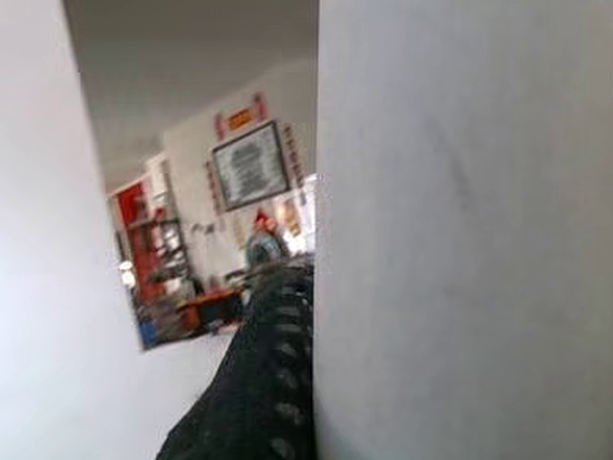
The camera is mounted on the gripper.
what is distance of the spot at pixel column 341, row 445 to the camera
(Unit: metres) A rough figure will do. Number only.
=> 0.06
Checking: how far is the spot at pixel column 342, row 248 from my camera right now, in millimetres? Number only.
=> 62
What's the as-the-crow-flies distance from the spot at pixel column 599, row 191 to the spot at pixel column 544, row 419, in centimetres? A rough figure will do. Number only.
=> 2
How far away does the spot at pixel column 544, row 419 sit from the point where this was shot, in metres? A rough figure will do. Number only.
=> 0.05
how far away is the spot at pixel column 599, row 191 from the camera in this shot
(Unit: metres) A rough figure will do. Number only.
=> 0.06
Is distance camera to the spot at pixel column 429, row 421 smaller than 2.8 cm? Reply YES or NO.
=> NO.
